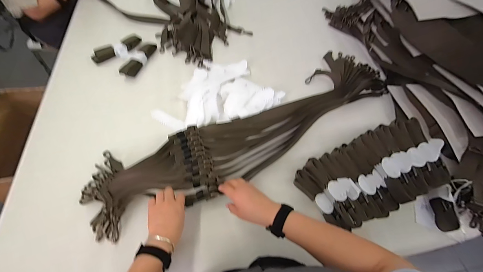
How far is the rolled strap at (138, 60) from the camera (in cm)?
85.3
